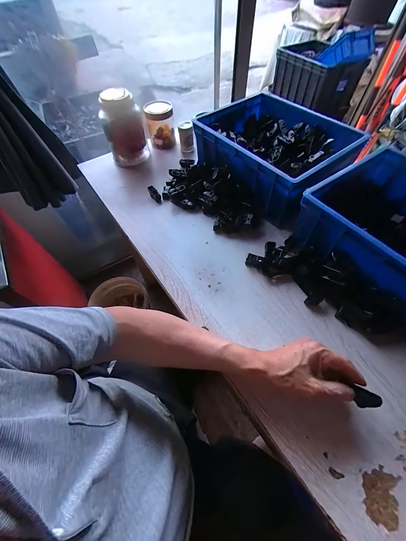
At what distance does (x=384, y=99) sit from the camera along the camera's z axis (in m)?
1.430

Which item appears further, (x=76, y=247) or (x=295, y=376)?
(x=76, y=247)

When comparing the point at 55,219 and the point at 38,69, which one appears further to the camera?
the point at 55,219

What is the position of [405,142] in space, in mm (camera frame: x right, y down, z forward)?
(1180, -746, 1283)

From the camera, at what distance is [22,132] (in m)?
0.556

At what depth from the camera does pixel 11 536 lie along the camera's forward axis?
140 millimetres

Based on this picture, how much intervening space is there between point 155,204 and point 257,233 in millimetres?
278

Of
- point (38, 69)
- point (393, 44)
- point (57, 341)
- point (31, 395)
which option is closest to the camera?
point (31, 395)

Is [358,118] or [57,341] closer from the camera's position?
[57,341]

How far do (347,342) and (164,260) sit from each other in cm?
38.0

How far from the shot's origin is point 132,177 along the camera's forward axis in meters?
0.645

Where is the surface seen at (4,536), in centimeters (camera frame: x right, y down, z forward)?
(-12.4, 16.6, 13.7)

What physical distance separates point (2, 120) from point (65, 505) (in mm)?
740

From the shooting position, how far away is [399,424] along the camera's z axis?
31.5 centimetres

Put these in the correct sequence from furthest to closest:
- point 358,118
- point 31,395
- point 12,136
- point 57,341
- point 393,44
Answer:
point 358,118
point 393,44
point 12,136
point 57,341
point 31,395

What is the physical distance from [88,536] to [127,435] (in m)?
0.110

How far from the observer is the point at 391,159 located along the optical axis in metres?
0.467

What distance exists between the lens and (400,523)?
0.862ft

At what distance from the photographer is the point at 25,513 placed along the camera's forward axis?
14.4 centimetres

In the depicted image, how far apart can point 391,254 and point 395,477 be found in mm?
300

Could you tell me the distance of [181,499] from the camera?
0.296 meters

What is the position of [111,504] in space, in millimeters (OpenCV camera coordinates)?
(-91, 233, 219)

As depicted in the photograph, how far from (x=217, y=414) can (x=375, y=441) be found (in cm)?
80.1
